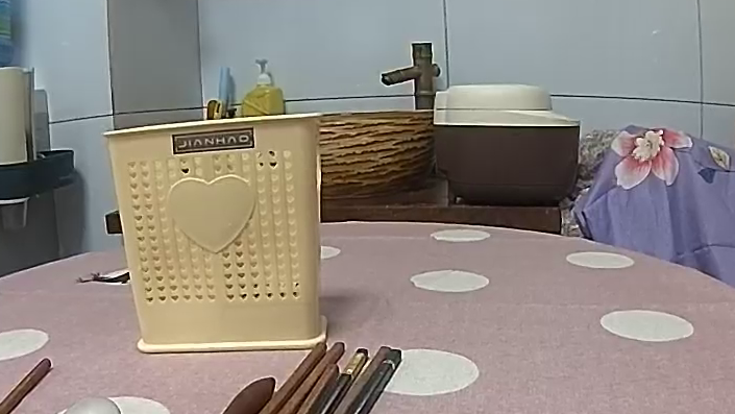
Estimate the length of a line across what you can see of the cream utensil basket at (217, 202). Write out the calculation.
Physical size ≈ 13.0 cm
Edges: (124, 238), (318, 231)
Size in pixels = √((318 - 124)² + (238 - 231)²) = 194 px
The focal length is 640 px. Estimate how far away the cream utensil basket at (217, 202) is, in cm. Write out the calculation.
Depth = focal length × physical size / size in pixels = 640 × 13.0 / 194 = 42.9 cm
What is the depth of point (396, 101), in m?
1.402
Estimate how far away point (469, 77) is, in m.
1.352
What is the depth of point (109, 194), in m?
1.179
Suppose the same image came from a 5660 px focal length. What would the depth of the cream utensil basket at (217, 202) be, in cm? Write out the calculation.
Depth = focal length × physical size / size in pixels = 5660 × 13.0 / 194 = 379.3 cm
